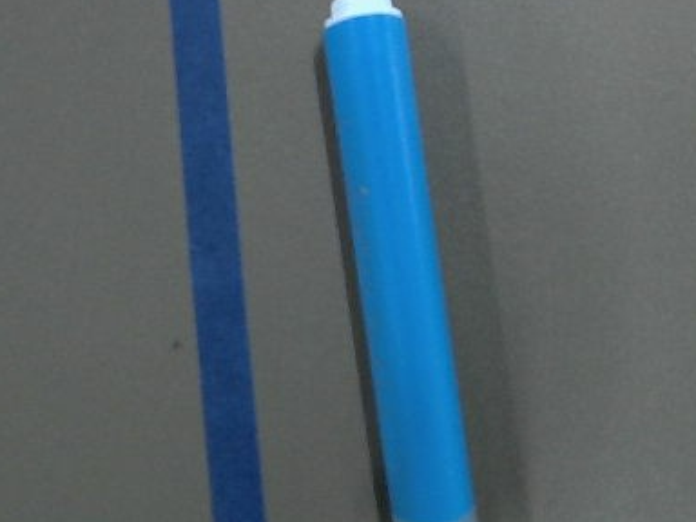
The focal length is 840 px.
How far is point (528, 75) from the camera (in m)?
0.17
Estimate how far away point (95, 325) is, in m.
0.16
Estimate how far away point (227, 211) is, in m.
0.17
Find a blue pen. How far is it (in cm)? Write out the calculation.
Pixel: (368, 60)
Edge pixels: (362, 296), (440, 285)
Apparent size = √((440 − 362)² + (296 − 285)²) = 79 px
Physical size ≈ 1.5 cm
Depth = focal length × physical size / apparent size = 840 × 1.5 / 79 = 15.9 cm
